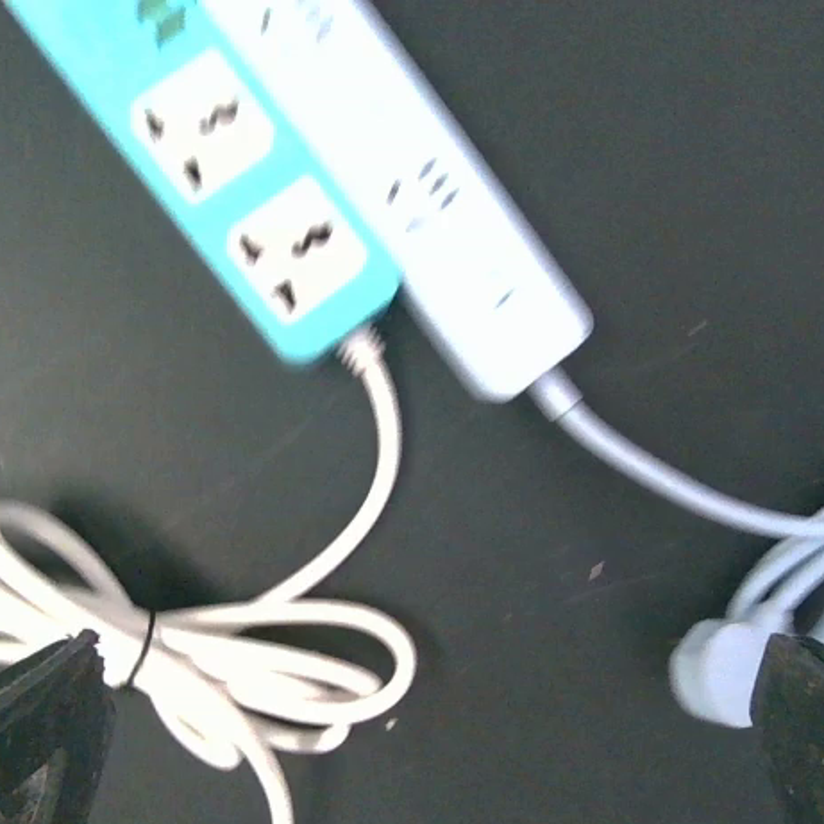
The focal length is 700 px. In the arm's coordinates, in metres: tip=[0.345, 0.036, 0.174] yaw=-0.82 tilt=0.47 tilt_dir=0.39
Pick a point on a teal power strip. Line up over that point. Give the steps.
Teal power strip: at (159, 75)
Going straight down, the gripper lands at: (350, 517)
Offset right in the picture ≈ -0.062 m
Offset up in the picture ≈ 0.146 m
Picture right, in the arm's axes = (cos(yaw), sin(yaw)) = (cos(-0.82), sin(-0.82)) = (0.682, -0.731)
Picture up, in the arm's axes = (-sin(yaw), cos(yaw)) = (0.731, 0.682)
Move = offset right × picture right + offset up × picture up = -0.062 × (0.682, -0.731) + 0.146 × (0.731, 0.682) = (0.064, 0.145) m
Target = tip + move = (0.345, 0.036) + (0.064, 0.145) = (0.409, 0.181) m
Length of the move = √(0.064² + 0.145²) = 0.158 m
Already lined up (within 0.02 m)? 0.158 ≥ 0.02, so no
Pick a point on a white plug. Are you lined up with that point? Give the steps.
White plug: at (715, 662)
Going straight down, the gripper lands at: (350, 517)
Offset right in the picture ≈ 0.128 m
Offset up in the picture ≈ -0.052 m
Picture right, in the arm's axes = (cos(yaw), sin(yaw)) = (cos(-0.82), sin(-0.82)) = (0.682, -0.731)
Picture up, in the arm's axes = (-sin(yaw), cos(yaw)) = (0.731, 0.682)
Move = offset right × picture right + offset up × picture up = 0.128 × (0.682, -0.731) + (-0.052) × (0.731, 0.682) = (0.049, -0.129) m
Target = tip + move = (0.345, 0.036) + (0.049, -0.129) = (0.394, -0.093) m
Length of the move = √(0.049² + (-0.129)²) = 0.138 m
Lined up (within 0.02 m)? 0.138 ≥ 0.02, so no
